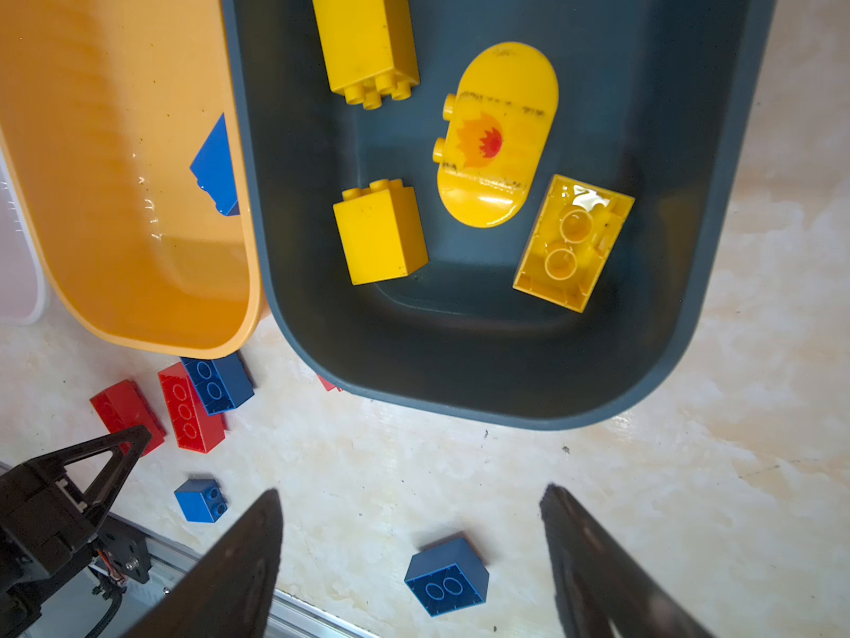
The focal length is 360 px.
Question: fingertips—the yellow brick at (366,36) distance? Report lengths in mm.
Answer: 163mm.

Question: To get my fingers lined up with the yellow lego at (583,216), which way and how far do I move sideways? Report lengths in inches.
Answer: 2.9in right, more or less.

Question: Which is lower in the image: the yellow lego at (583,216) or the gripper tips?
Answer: In the image, the gripper tips appear lower than the yellow lego at (583,216).

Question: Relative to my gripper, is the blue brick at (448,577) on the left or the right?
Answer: Hmm, right.

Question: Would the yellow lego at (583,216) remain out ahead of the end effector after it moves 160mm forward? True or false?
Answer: False

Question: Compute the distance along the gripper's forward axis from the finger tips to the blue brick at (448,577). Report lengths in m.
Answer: Roughly 0.074m.

